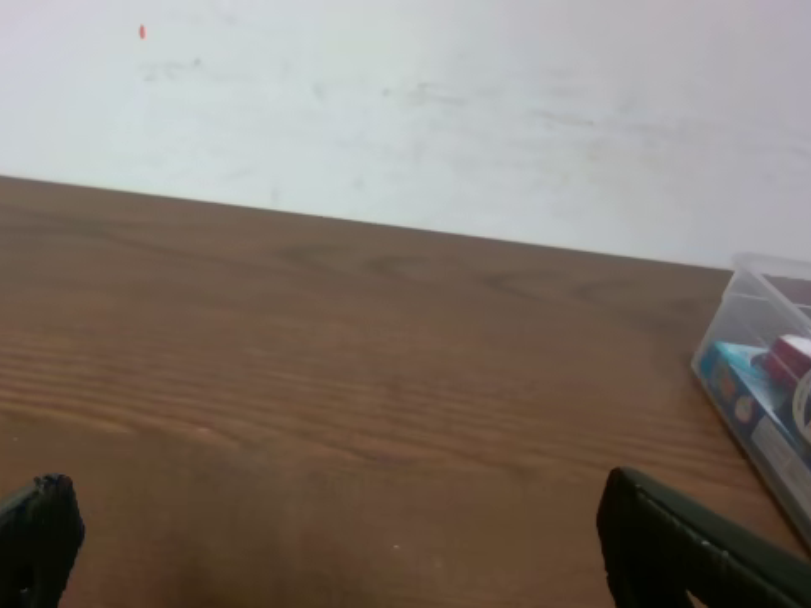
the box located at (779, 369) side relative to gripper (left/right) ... right
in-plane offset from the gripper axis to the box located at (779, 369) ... right: 29.6 cm / down: 12.1 cm
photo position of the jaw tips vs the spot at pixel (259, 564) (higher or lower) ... higher
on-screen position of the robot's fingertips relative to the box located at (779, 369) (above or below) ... below
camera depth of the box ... 35.5 cm
